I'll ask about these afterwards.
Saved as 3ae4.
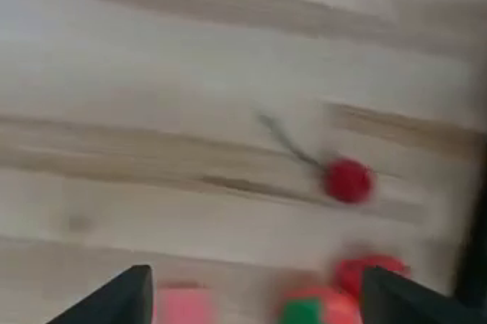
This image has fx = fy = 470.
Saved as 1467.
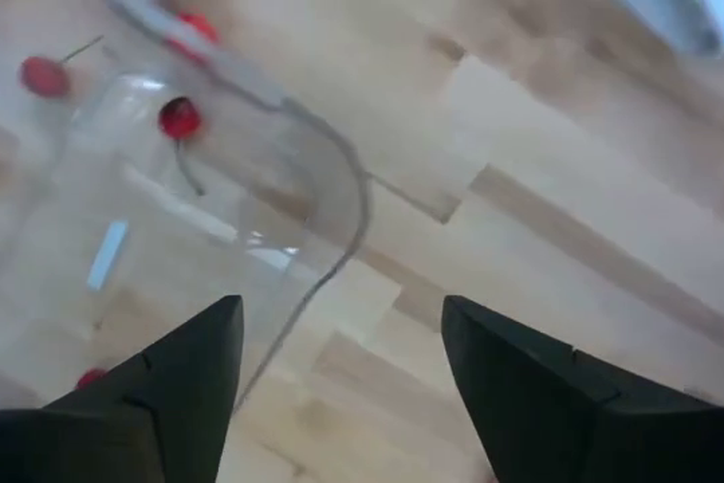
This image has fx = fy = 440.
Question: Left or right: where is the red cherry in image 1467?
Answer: left

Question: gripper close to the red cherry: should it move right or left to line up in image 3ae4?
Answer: right

